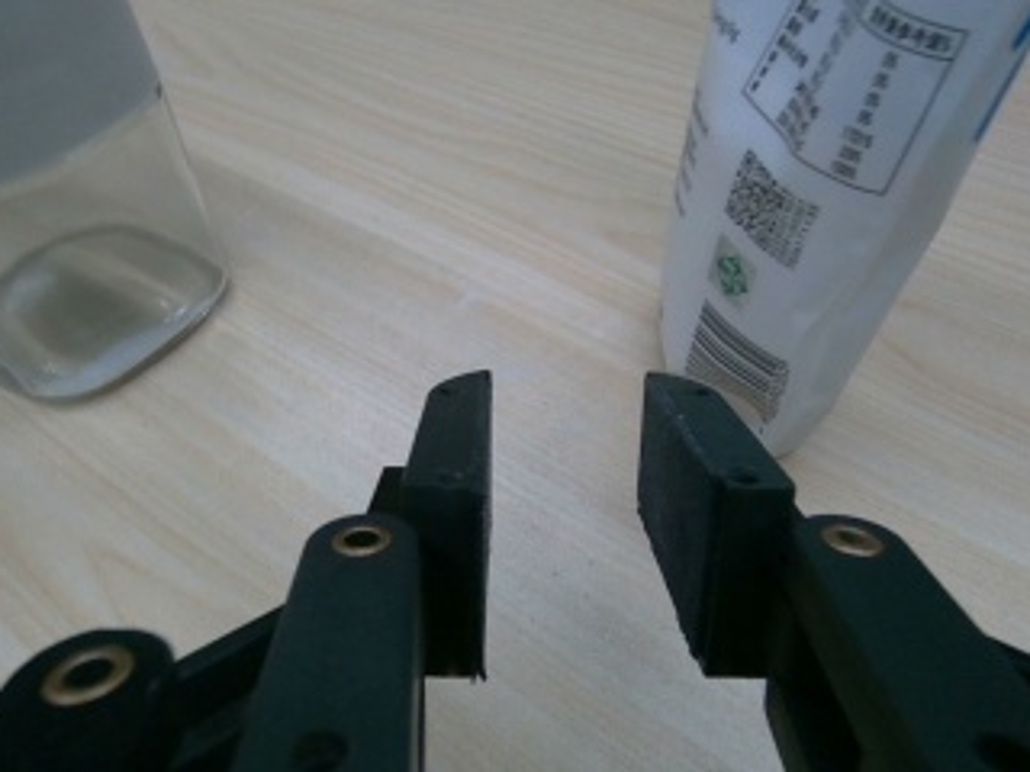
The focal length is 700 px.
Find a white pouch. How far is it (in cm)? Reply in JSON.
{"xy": [851, 88], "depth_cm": 10.8}
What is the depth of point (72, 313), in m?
0.186
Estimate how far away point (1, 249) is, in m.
0.162
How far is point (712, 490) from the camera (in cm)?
7.5
